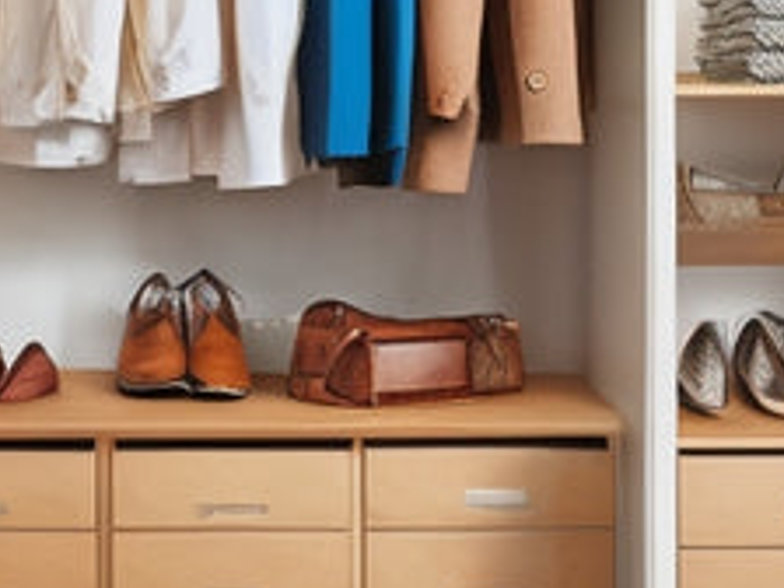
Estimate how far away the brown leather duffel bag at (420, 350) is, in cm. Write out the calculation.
Opposite edges: (291, 348), (524, 369)
True span parallel to the image plane ≈ 38.1 cm
Apparent span = √((524 - 291)² + (369 - 348)²) = 234 px
Focal length ≈ 1970 px
Distance = focal length × true span / apparent span = 1970 × 38.1 / 234 = 320.8 cm
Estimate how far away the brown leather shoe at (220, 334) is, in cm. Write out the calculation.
Opposite edges: (208, 269), (217, 398)
True span parallel to the image plane ≈ 21.5 cm
Apparent span = √((217 - 208)² + (398 - 269)²) = 129 px
Distance = focal length × true span / apparent span = 1970 × 21.5 / 129 = 328.3 cm
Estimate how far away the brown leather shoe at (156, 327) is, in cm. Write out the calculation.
Opposite edges: (150, 274), (153, 397)
True span parallel to the image plane ≈ 20.3 cm
Apparent span = √((153 - 150)² + (397 - 274)²) = 123 px
Distance = focal length × true span / apparent span = 1970 × 20.3 / 123 = 325.1 cm
